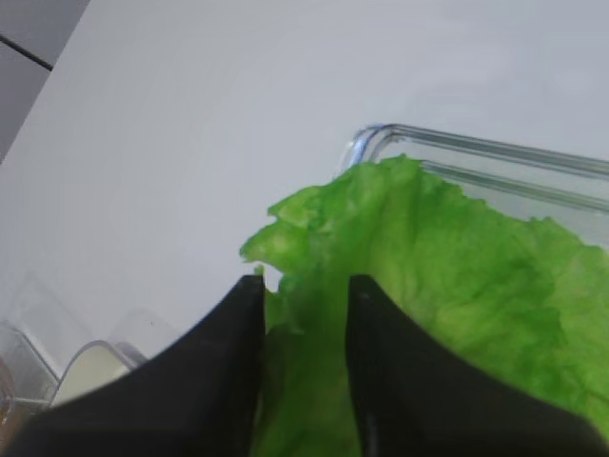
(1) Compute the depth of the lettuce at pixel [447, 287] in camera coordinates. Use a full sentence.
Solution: The lettuce at pixel [447, 287] sits 145 mm from the camera.
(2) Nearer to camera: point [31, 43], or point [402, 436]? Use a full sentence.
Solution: Between point [31, 43] and point [402, 436], the one that comes first in depth is point [402, 436].
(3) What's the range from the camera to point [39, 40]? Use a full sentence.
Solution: The range from the camera to point [39, 40] is 878 mm.
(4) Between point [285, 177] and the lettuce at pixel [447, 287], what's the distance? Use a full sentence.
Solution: The direct distance between point [285, 177] and the lettuce at pixel [447, 287] works out to 149 mm.
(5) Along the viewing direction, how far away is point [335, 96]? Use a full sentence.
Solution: Point [335, 96] has a depth from the camera of 277 mm.
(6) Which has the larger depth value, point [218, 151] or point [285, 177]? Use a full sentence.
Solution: Out of point [218, 151] and point [285, 177], the one further from the camera is point [218, 151].
